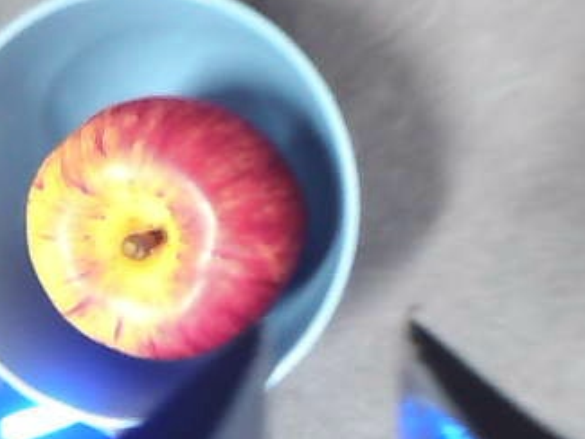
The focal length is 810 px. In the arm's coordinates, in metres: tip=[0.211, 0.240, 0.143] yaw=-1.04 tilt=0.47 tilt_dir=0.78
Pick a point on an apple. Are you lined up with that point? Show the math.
Apple: pixel (168, 209)
Going straight down, the gripper lands at: (386, 296)
Offset right in the image ~ -0.054 m
Offset up in the image ~ 0.025 m
Image right, in the arm's axes = (cos(yaw), sin(yaw)) = (cos(-1.04), sin(-1.04)) = (0.506, -0.862)
Image up, in the arm's axes = (-sin(yaw), cos(yaw)) = (0.862, 0.506)
Move = offset right * image right + offset up * image up = -0.054 * (0.506, -0.862) + 0.025 * (0.862, 0.506) = (-0.006, 0.059) m
Target = tip + move = (0.211, 0.240) + (-0.006, 0.059) = (0.205, 0.299) m
Distance to move = sqrt((-0.006)**2 + 0.059**2) = 0.059 m
Lined up (within 0.02 m)? 0.059 >= 0.02, so no
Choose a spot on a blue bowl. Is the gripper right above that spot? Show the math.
Blue bowl: pixel (96, 47)
Going straight down, the gripper lands at: (386, 296)
Offset right in the image ~ -0.089 m
Offset up in the image ~ 0.076 m
Image right, in the arm's axes = (cos(yaw), sin(yaw)) = (cos(-1.04), sin(-1.04)) = (0.506, -0.862)
Image up, in the arm's axes = (-sin(yaw), cos(yaw)) = (0.862, 0.506)
Move = offset right * image right + offset up * image up = -0.089 * (0.506, -0.862) + 0.076 * (0.862, 0.506) = (0.020, 0.115) m
Target = tip + move = (0.211, 0.240) + (0.020, 0.115) = (0.231, 0.355) m
Distance to move = sqrt(0.020**2 + 0.115**2) = 0.117 m
Lined up (within 0.02 m)? 0.117 >= 0.02, so no
